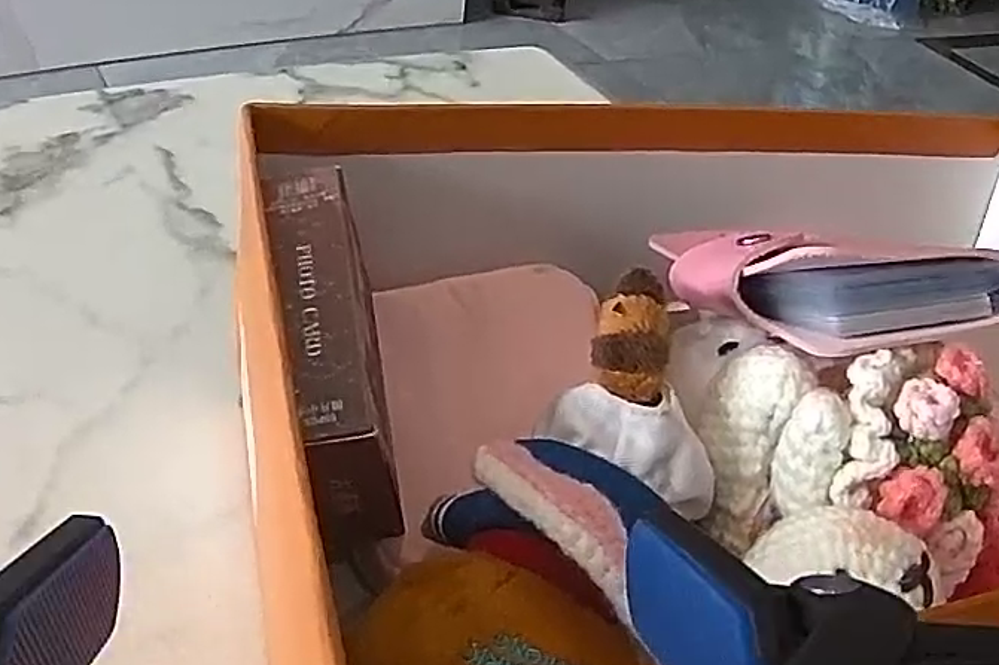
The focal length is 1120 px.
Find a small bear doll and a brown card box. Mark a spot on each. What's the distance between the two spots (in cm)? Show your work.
Small bear doll: pixel (636, 372), depth ≈ 25.2 cm
Brown card box: pixel (331, 335), depth ≈ 26.8 cm
Difference in the image plane ≈ 7.1 cm
Depth difference = 26.8 - 25.2 = 1.6 cm
Distance = √(difference in the image plane² + depth difference²) = √(7.1² + 1.6²) = 7.3 cm
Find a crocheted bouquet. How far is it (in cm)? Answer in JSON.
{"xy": [941, 439], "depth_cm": 23.5}
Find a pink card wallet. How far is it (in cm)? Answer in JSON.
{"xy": [867, 290], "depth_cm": 25.0}
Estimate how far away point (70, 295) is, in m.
0.430
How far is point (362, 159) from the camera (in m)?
0.331
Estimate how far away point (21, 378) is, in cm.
38.6
